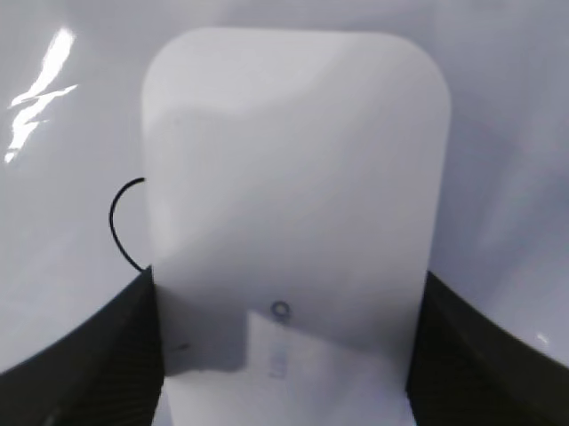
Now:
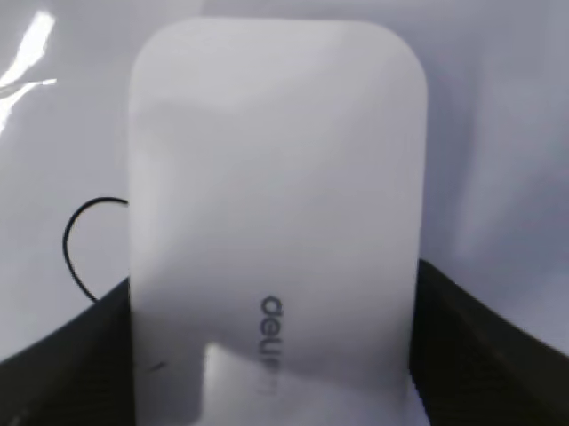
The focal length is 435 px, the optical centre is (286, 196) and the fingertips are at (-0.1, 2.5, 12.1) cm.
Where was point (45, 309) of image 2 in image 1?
[94, 277]
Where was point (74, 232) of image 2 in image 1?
[118, 208]
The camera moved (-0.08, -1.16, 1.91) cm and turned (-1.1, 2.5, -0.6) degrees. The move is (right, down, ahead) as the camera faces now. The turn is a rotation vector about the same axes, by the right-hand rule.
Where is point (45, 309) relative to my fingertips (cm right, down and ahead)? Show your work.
Same point in image 1: (94, 277)
Lens distortion: small
Without the rotation = (94, 277) rotated by (1.1, -2.5, 0.6) degrees = (71, 268)
Disparity in y = 268 − 309 = -41 px
Pixels from centre = 268 − 196 = 72 px
Depth = (focal length × move down − pixels from centre × move ahead) / disparity = (435 × (-1.16) − 72 × 1.91) / (-41) = (-504.6 − 137.52) / (-41) = -642.12 / (-41) = 15.7 cm
Right of the camera = (x − centre x) × depth / focal length = (45 − 286) × 15.7 / 435 = -8.7 cm
Down from the camera = (y − centre y) × depth / focal length = (309 − 196) × 15.7 / 435 = 4.1 cm
Offset = (right, down, depth) − fingertips = (-8.7, 4.1, 15.7) − (-0.1, 2.5, 12.1) = (-8.6, 1.6, 3.6) cm
Between the fingers? no
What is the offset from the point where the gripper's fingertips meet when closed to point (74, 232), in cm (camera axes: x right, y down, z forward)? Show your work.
Same point in image 1: (118, 208)
Lens distortion: small
Without the rotation = (118, 208) rotated by (1.1, -2.5, 0.6) degrees = (96, 198)
Disparity in y = 198 − 232 = -34 px
Pixels from centre = 198 − 196 = 2 px
Depth = (focal length × move down − pixels from centre × move ahead) / disparity = (435 × (-1.16) − 2 × 1.91) / (-34) = (-504.6 − 3.82) / (-34) = -508.42 / (-34) = 15.0 cm
Right of the camera = (x − centre x) × depth / focal length = (74 − 286) × 15.0 / 435 = -7.3 cm
Down from the camera = (y − centre y) × depth / focal length = (232 − 196) × 15.0 / 435 = 1.2 cm
Offset = (right, down, depth) − fingertips = (-7.3, 1.2, 15.0) − (-0.1, 2.5, 12.1) = (-7.2, -1.3, 2.9) cm
Between the fingers? no
